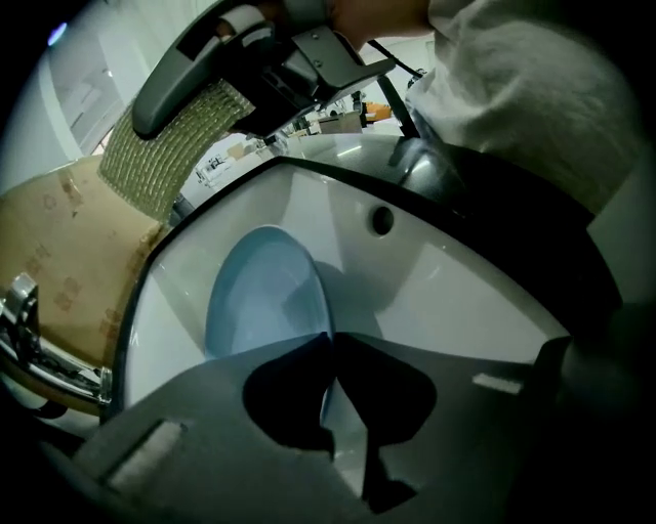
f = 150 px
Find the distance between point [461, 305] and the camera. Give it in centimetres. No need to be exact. Approximately 7 centimetres
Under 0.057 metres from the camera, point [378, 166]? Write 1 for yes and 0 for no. 0
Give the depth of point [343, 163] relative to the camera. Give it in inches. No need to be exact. Approximately 4 inches
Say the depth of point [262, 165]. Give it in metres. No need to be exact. Approximately 0.22 metres
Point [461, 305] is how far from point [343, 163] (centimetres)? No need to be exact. Approximately 13 centimetres
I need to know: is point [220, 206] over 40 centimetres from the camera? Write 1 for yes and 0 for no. 0
